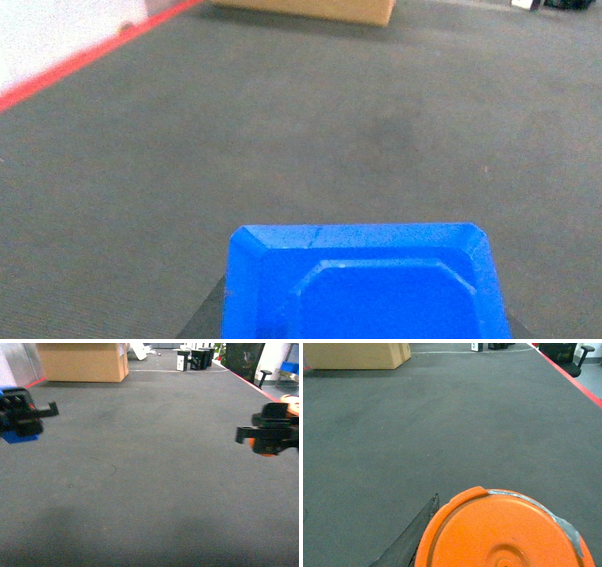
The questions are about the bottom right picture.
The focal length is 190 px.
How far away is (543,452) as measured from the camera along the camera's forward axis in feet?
1.351

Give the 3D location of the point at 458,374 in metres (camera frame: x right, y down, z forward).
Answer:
(0.012, -0.390, 0.855)

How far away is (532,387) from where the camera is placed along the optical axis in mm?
713

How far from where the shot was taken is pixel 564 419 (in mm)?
522

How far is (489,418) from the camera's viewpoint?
538mm

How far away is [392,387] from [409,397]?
0.141 m

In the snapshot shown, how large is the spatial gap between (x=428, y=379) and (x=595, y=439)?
0.657 metres

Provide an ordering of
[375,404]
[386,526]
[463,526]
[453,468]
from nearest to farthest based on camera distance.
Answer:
[463,526] < [386,526] < [453,468] < [375,404]

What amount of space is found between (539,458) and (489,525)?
0.370 meters

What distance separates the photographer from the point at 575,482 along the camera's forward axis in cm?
34.2

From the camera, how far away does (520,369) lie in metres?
0.895

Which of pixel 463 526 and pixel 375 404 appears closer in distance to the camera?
pixel 463 526

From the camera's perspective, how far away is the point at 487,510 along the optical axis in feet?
0.226

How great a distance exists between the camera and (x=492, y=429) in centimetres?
49.0

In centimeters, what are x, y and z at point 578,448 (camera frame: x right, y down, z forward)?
(27.6, -2.5, 41.9)

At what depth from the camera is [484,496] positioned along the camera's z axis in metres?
0.071

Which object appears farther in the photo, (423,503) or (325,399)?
(325,399)

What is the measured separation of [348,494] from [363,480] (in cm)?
3.7

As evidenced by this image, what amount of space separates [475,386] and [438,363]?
40.1 centimetres

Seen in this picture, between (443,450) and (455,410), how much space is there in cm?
20.3

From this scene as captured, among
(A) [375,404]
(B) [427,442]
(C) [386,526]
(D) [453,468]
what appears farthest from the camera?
(A) [375,404]

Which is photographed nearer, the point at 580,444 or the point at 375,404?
the point at 580,444

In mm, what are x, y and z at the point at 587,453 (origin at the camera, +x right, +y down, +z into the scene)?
(285, -13, 404)
